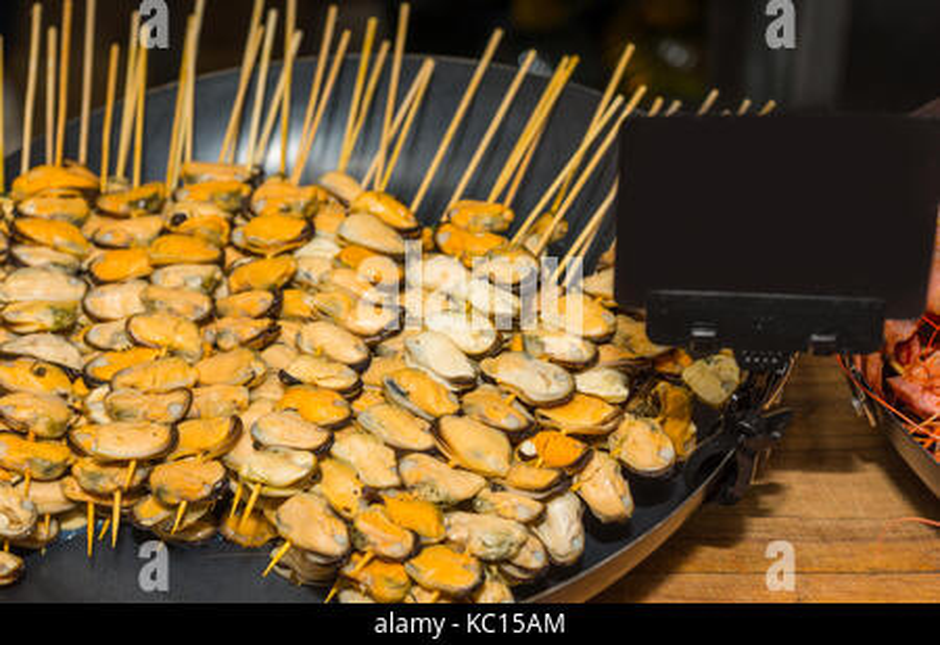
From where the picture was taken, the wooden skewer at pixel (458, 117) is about 639 millimetres away.
